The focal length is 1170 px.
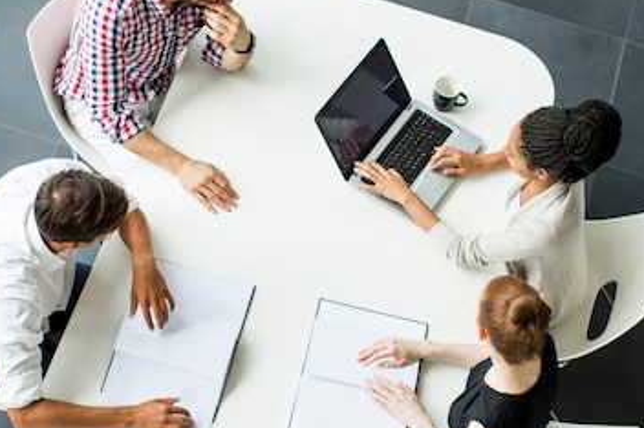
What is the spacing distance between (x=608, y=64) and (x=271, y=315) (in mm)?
2084

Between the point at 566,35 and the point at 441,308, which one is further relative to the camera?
the point at 566,35

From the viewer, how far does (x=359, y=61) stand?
9.99 feet

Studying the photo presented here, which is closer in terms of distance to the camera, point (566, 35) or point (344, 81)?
point (344, 81)

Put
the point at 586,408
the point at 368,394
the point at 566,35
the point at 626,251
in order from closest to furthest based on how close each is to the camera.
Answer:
the point at 368,394
the point at 626,251
the point at 586,408
the point at 566,35

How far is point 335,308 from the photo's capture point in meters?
2.71

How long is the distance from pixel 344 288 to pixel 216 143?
502 millimetres

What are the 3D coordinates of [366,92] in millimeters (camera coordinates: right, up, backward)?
(113, 306, -2957)

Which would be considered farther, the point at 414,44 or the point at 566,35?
the point at 566,35

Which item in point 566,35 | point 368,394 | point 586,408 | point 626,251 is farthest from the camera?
point 566,35

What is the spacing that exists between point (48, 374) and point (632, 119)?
7.94 feet

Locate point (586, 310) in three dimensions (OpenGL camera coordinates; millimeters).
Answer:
(709, -258, -3112)

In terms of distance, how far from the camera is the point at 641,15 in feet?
14.3

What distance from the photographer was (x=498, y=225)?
9.52 feet

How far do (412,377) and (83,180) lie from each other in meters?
0.85

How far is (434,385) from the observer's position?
2658 mm

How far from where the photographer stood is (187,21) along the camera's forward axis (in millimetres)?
3032

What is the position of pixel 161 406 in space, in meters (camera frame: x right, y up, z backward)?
(-0.34, -0.41, -2.50)

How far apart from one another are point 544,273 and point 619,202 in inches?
48.1

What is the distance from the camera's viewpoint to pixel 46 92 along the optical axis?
10.1 ft

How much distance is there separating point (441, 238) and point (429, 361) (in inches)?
12.1

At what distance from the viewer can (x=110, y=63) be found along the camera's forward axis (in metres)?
2.94

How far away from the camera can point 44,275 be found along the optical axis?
262 centimetres
